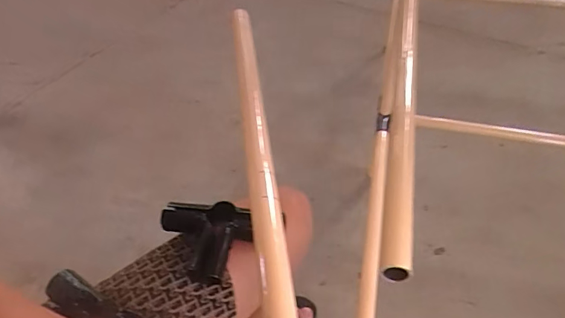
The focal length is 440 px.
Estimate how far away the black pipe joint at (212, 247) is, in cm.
46.9
